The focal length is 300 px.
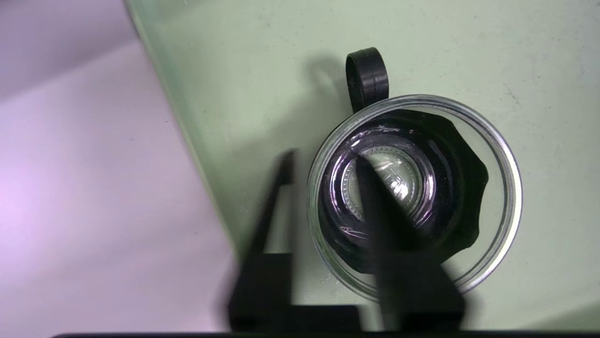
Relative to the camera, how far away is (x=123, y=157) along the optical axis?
162 millimetres

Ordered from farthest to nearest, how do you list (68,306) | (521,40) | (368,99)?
(68,306) → (521,40) → (368,99)

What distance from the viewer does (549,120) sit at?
5.94 inches

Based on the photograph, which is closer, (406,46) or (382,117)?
(382,117)

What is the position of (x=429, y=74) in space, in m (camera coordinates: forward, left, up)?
(0.151, -0.065, 0.049)

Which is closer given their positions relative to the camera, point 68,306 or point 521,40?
point 521,40

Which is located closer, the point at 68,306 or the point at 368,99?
the point at 368,99

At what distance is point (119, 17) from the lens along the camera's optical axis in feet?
0.513

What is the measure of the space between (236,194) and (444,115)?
0.341 feet

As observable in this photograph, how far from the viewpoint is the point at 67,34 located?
15.8 cm

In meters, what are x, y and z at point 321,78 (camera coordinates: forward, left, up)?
(0.153, -0.011, 0.047)

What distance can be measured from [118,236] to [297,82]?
12.8cm

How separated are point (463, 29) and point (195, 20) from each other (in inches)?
5.31

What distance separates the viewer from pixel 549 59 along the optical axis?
14.9 cm

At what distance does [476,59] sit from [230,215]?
14.9 centimetres

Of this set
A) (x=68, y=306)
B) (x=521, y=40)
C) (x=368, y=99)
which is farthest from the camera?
(x=68, y=306)

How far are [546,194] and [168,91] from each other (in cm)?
20.3

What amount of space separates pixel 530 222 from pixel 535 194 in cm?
1.5

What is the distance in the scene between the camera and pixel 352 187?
12.5 cm

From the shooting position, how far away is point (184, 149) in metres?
0.160

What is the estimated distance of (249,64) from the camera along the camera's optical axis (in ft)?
0.504

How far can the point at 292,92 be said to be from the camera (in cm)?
15.4

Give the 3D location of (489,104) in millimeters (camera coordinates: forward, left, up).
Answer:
(151, -96, 34)
